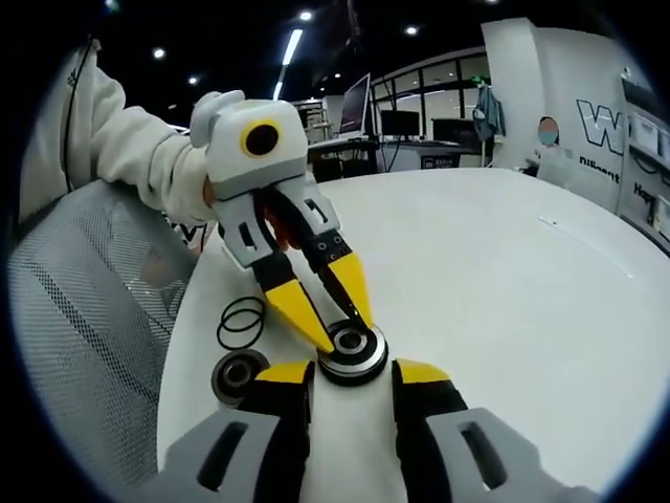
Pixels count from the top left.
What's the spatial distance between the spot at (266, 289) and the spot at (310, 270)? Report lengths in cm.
10.8cm
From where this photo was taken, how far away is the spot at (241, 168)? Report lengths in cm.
13.0cm
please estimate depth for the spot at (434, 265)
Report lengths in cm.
21.4cm
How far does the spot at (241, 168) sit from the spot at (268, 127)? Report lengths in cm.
3.3cm
